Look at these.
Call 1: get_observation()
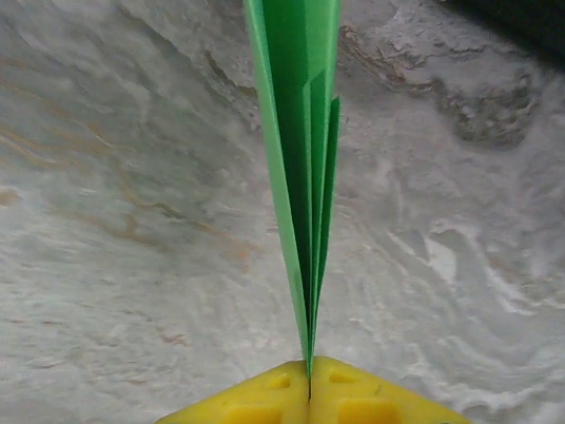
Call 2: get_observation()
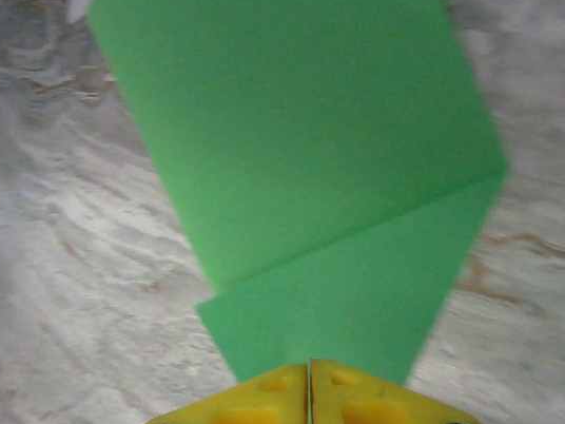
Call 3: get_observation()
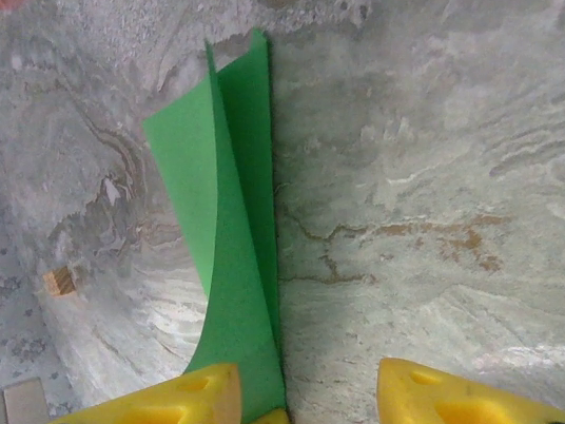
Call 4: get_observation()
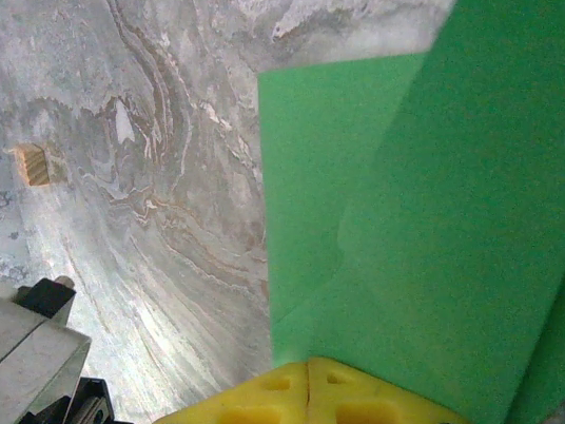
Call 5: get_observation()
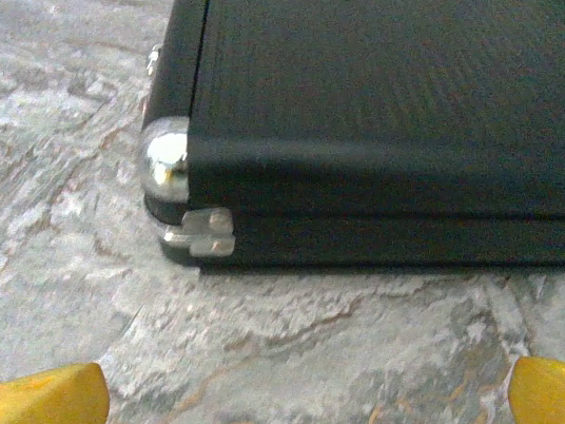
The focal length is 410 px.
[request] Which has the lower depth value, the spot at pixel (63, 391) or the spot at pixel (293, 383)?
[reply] The spot at pixel (63, 391)
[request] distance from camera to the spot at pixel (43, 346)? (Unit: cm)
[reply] 14.1 centimeters
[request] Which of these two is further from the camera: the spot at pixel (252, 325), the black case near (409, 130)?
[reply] The spot at pixel (252, 325)
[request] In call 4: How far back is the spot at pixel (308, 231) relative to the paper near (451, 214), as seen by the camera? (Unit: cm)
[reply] 2.7 centimeters
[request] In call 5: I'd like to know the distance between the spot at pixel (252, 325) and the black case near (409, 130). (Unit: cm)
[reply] 8.7 centimeters
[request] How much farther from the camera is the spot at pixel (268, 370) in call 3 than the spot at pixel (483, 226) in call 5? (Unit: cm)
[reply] 3.9 centimeters
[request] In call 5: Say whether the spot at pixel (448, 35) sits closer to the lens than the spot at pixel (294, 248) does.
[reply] No
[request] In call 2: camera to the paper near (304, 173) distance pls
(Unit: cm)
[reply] 12.5 centimeters
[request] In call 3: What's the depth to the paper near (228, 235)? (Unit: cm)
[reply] 13.9 centimeters
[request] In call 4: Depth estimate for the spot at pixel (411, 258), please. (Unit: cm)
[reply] 6.8 centimeters
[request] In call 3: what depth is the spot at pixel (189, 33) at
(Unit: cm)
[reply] 16.5 centimeters
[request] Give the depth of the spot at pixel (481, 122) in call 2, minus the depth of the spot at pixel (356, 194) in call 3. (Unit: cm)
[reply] -2.1 centimeters
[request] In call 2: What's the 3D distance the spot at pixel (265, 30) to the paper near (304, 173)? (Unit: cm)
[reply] 4.4 centimeters
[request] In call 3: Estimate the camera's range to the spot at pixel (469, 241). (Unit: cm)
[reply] 10.0 centimeters
